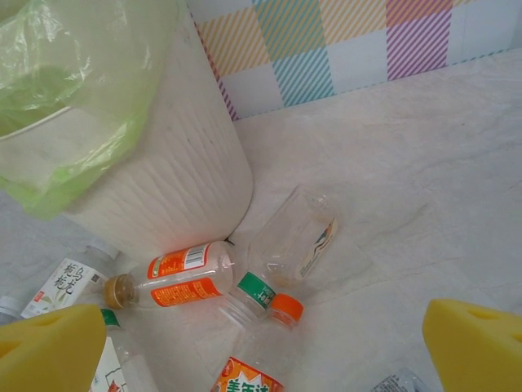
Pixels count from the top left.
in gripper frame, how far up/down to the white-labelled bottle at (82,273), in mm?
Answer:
189 millimetres down.
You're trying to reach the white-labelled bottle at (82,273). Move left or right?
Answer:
Left.
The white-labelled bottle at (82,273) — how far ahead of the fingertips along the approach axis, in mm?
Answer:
~247 millimetres.
